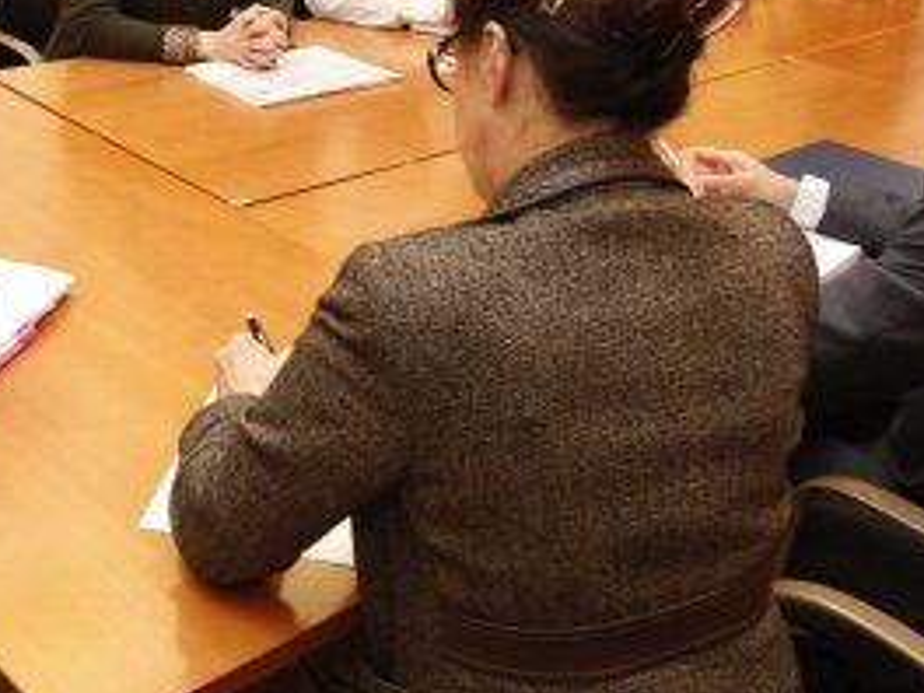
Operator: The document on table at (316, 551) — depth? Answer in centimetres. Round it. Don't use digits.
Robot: One hundred sixty centimetres
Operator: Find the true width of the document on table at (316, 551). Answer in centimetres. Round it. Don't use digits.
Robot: Twenty centimetres
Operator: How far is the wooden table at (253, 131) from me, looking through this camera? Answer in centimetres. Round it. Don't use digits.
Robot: Two hundred forty-nine centimetres
